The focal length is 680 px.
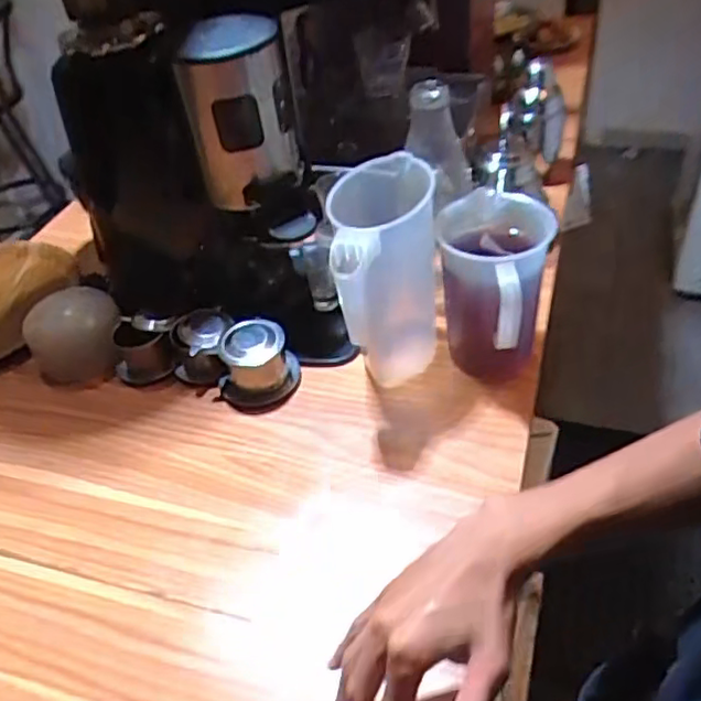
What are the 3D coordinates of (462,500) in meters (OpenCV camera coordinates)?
(0.106, 0.142, 0.647)

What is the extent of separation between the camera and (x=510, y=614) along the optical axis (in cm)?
42.1

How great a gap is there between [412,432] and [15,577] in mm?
400

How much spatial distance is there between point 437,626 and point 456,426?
1.051 feet

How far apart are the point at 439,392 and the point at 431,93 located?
0.320 metres

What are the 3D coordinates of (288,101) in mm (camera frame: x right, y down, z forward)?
(-76, -305, 839)

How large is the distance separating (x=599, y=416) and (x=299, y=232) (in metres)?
1.668

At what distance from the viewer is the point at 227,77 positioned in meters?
0.643

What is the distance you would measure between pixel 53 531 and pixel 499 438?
452 millimetres

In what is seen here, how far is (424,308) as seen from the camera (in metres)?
0.806

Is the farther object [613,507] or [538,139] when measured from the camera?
[538,139]

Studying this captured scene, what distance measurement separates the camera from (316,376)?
0.791m

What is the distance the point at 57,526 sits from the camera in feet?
2.188

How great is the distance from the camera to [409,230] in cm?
65.4

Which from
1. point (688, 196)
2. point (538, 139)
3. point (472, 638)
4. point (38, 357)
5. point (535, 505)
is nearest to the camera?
point (472, 638)

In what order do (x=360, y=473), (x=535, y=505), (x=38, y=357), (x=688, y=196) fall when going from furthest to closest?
(x=688, y=196) → (x=38, y=357) → (x=360, y=473) → (x=535, y=505)

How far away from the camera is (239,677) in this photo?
537 millimetres

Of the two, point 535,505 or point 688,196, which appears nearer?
point 535,505

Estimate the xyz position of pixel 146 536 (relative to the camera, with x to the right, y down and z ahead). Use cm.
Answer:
(-19.4, 17.6, 64.8)

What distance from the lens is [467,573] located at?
43.2 cm

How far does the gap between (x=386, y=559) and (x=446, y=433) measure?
15.6cm

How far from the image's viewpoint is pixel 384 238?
629 millimetres

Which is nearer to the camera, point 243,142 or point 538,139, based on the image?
point 243,142
